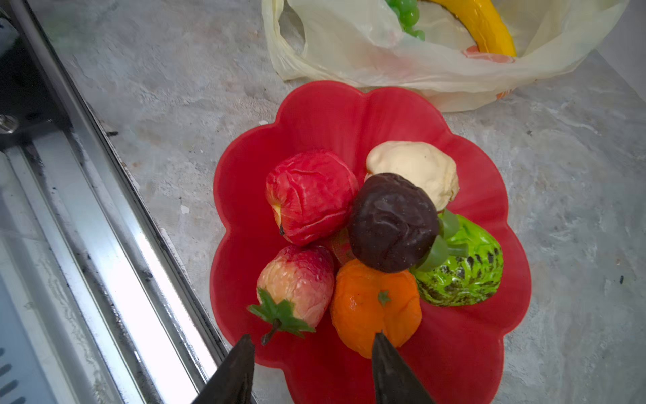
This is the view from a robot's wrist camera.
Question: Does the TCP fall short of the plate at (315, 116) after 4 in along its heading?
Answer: yes

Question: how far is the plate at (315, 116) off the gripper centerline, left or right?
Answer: My estimate is 0.2 in right.

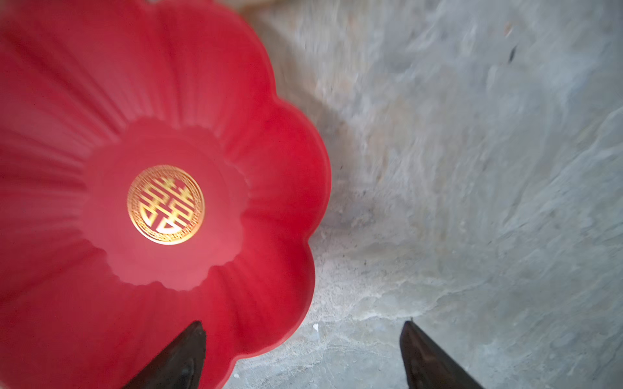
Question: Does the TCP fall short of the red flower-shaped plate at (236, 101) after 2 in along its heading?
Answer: yes

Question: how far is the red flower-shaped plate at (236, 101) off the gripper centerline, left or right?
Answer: My estimate is 1.8 in left.

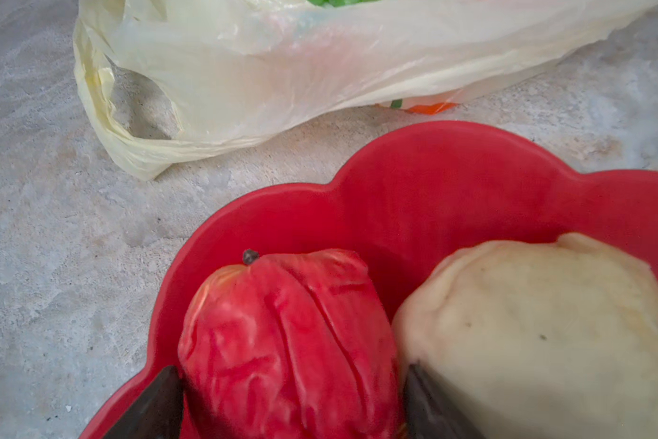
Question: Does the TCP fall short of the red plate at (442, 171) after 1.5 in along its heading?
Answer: yes

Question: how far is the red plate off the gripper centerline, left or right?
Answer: My estimate is 2.5 in right.

